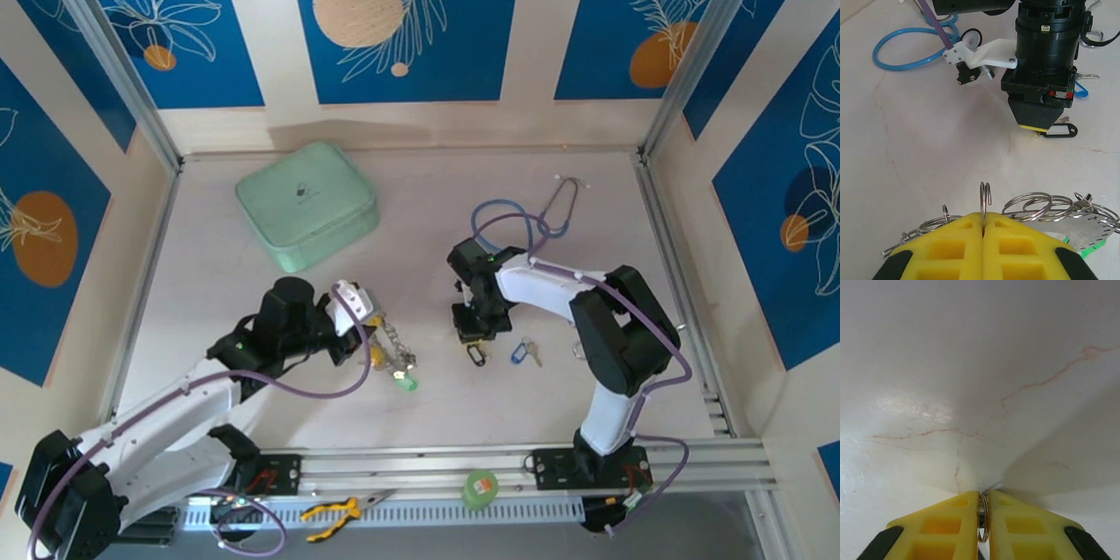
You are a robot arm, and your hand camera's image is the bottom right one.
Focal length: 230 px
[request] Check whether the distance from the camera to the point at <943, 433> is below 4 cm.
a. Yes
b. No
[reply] b.
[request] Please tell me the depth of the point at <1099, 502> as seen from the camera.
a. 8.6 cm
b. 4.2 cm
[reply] a.
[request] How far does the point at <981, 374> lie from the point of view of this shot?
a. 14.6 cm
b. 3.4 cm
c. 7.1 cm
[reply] c.
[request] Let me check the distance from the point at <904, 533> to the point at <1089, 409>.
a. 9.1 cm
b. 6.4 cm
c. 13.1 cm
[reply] b.
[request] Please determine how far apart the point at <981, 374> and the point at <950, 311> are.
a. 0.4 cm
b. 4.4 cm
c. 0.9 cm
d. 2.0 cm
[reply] d.
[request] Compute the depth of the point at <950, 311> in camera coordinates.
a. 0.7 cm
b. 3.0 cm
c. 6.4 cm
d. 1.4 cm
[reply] c.
